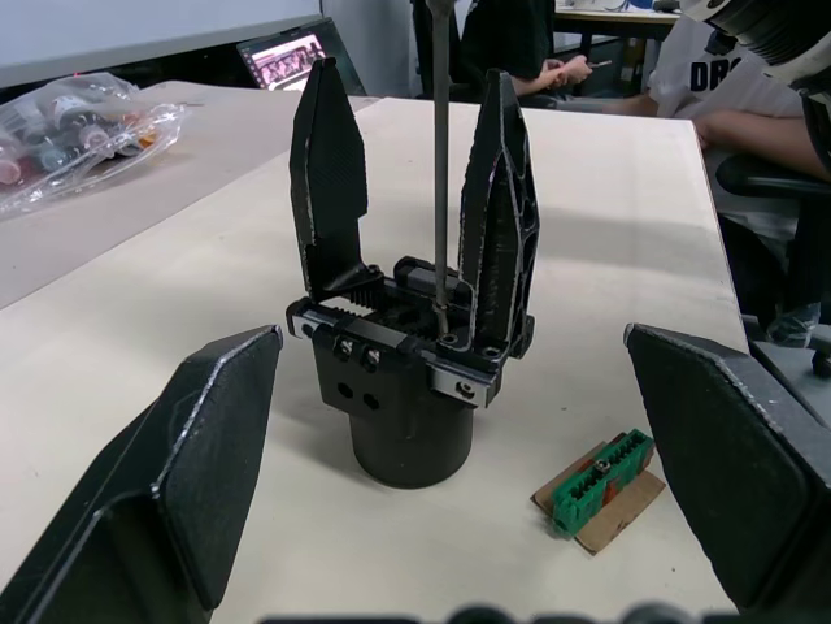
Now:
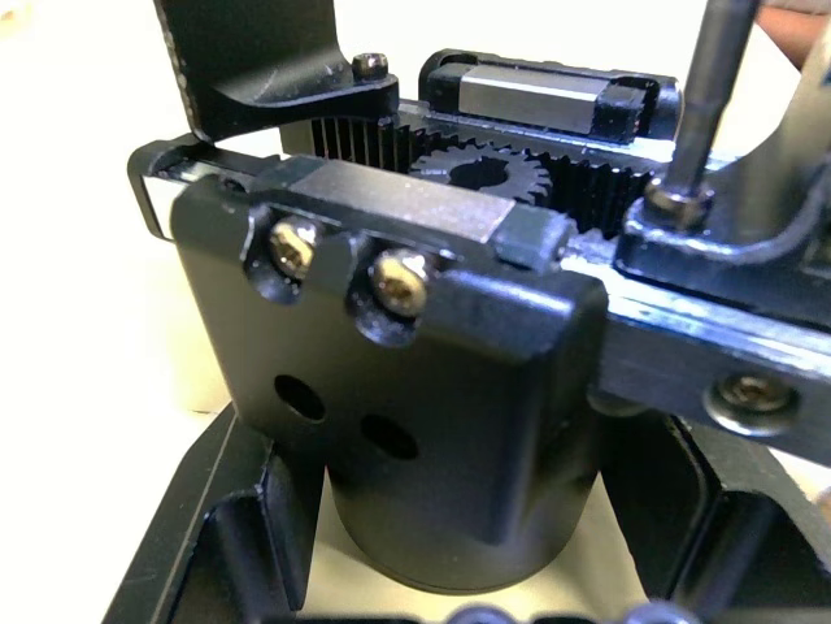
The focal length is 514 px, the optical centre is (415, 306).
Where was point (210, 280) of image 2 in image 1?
[318, 360]
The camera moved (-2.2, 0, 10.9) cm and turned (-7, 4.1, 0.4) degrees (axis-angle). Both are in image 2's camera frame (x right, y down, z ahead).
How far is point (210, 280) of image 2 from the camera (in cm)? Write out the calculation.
In image 1: (318, 360)
Lens distortion: small
Without the rotation = (318, 360) rotated by (7, -4.1, -0.4) degrees = (280, 298)
Parallax in x = 280 - 210 = 70 px
Pixels from centre = 280 - 415 = -135 px
Depth = (focal length × move right - pixels from centre × move ahead) / parallax = (514 × (-2.2) - (-135) × 10.9) / 70 = (-1130.8 - (-1471.5)) / 70 = 340.7 / 70 = 4.9 cm
